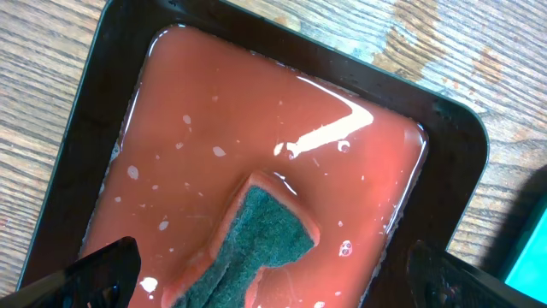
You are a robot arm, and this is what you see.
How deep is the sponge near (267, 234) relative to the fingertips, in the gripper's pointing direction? Approx. 38 mm.
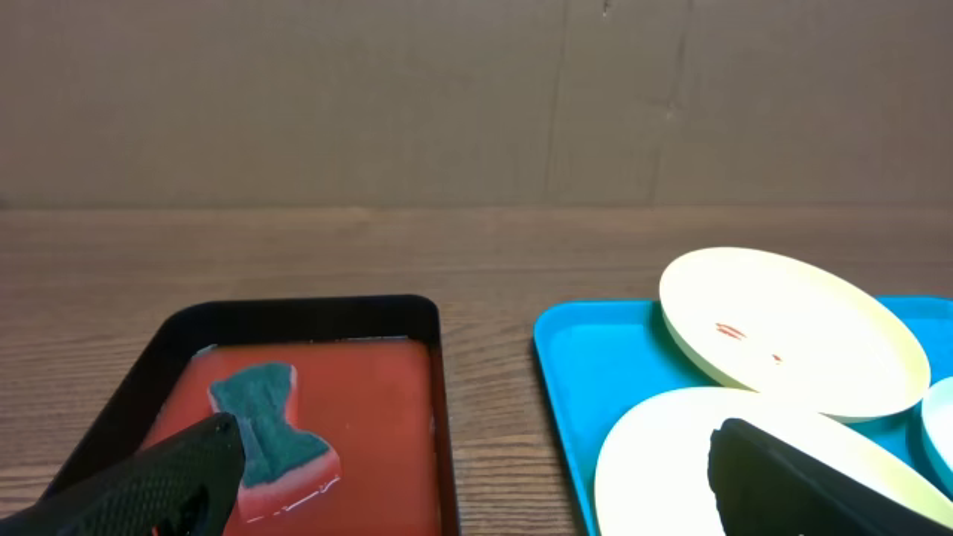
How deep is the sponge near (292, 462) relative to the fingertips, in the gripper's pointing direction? Approx. 109 mm.
